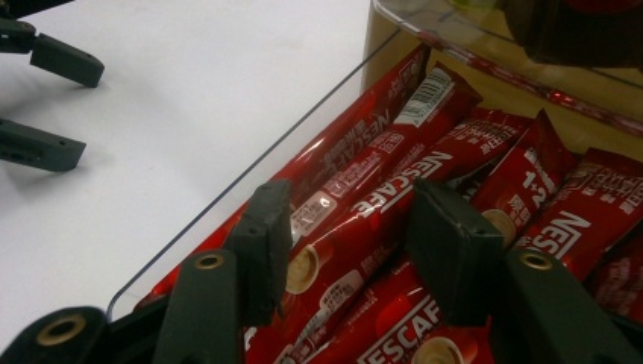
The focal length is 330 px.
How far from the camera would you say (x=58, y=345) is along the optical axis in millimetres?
49

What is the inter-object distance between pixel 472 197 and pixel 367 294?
4.8 centimetres

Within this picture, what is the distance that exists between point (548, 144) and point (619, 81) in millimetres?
47

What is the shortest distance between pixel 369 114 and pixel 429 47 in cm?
4.4

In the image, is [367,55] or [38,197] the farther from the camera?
[38,197]

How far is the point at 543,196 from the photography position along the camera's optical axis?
0.11 metres

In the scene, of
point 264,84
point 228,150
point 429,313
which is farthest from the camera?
point 264,84

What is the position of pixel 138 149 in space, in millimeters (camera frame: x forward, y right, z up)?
(214, -119, 21)

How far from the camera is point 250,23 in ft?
1.02

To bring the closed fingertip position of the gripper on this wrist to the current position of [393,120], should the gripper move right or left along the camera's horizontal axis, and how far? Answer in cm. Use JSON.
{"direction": "right", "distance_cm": 2.2}

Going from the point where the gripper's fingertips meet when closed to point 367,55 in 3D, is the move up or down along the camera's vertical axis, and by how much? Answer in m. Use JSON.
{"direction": "up", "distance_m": 0.056}

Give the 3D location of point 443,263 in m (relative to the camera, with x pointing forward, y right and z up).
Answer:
(0.072, 0.027, -0.018)

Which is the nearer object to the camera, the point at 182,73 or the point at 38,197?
the point at 38,197

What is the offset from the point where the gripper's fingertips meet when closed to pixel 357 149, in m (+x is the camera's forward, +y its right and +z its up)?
(0.017, 0.005, 0.019)

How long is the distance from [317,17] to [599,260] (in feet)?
0.99

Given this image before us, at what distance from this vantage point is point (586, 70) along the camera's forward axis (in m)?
0.08

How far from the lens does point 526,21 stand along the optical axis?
0.08 metres

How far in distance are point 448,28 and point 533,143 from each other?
0.05 m

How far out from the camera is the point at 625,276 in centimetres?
9.4

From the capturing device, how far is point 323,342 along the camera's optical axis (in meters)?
0.10

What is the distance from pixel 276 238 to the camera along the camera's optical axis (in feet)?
0.24

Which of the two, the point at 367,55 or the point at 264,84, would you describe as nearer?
the point at 367,55

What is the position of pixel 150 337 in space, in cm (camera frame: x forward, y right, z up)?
(6.2, -3.2, -2.9)

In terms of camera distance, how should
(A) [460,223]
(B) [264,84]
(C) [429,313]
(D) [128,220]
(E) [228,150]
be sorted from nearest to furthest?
(A) [460,223] → (C) [429,313] → (D) [128,220] → (E) [228,150] → (B) [264,84]

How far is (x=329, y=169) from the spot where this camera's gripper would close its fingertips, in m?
0.02

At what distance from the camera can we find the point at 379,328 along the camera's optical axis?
93 mm

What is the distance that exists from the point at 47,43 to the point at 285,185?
242mm
